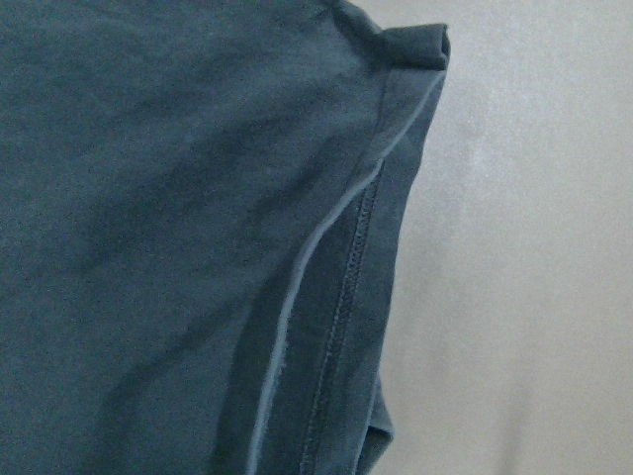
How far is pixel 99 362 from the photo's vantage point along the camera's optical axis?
168mm

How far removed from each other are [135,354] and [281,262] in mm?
64

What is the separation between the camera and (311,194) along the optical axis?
0.19 metres

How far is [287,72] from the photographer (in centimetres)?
19.5

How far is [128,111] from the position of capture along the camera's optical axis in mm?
184

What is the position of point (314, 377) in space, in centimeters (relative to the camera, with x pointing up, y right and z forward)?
(-5.4, -0.1, 17.5)

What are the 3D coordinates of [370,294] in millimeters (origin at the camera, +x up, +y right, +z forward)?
(-23, 21, 184)

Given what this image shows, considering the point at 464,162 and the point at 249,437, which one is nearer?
the point at 249,437

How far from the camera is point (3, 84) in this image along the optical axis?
7.07 inches

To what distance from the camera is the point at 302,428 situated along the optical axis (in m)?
0.17

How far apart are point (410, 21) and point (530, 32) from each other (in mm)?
59

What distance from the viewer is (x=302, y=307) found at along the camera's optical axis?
0.593 feet

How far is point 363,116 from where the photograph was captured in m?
0.19

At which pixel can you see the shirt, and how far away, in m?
[336, 257], 0.185 m

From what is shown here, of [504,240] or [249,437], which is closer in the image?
[249,437]

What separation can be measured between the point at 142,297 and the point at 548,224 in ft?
0.58

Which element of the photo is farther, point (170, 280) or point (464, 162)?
point (464, 162)

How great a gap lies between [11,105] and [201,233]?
0.293 feet
